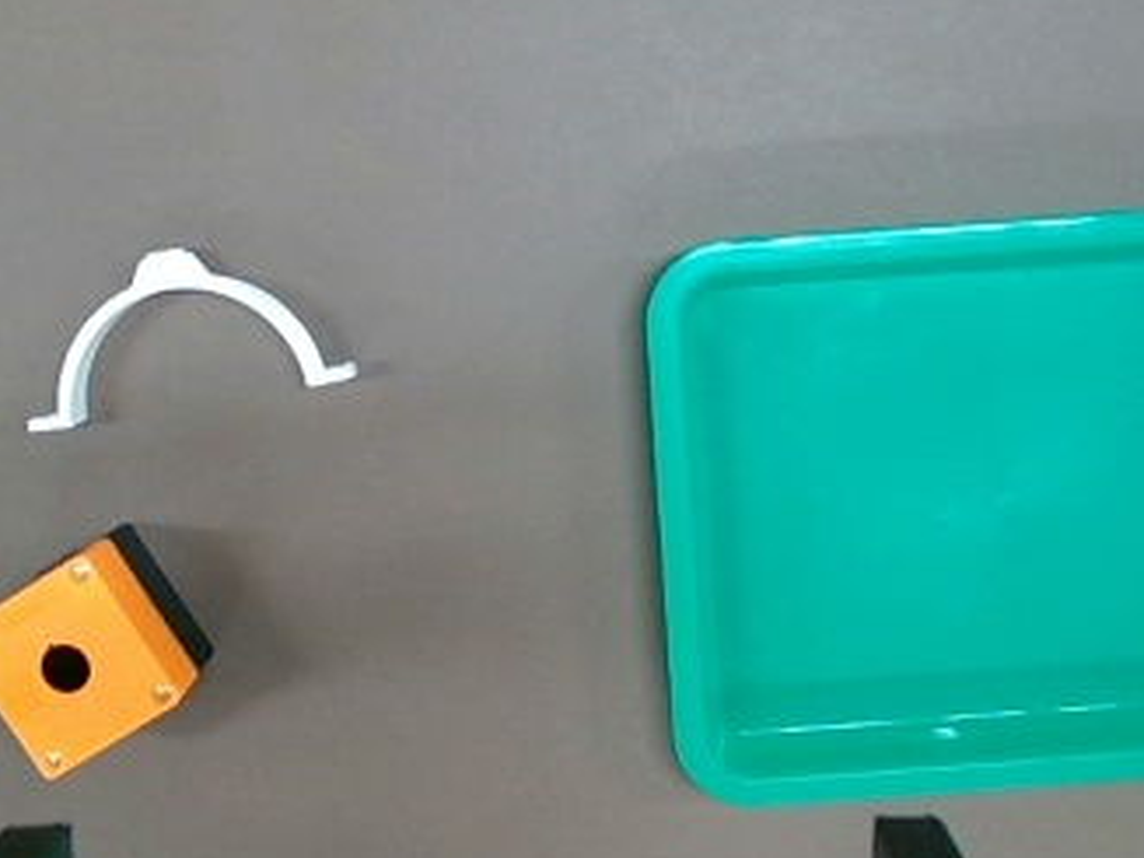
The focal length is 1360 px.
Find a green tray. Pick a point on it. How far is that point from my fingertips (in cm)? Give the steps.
Where the fingertips would meet: pixel (475, 845), depth ≈ 16.4 cm
Green tray: pixel (669, 523), depth ≈ 61.7 cm
Forward = object depth − fingertip depth = 61.7 − 16.4 = 45.3 cm
Right of the fingertips ≈ 5.9 cm
Down from the fingertips ≈ 1.8 cm
Total distance = √(forward² + right² + down²) = √(45.3² + 5.9² + 1.8²) = 45.7 cm
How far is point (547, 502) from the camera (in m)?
0.64
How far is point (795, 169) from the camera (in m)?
0.63
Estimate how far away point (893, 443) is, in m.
0.64
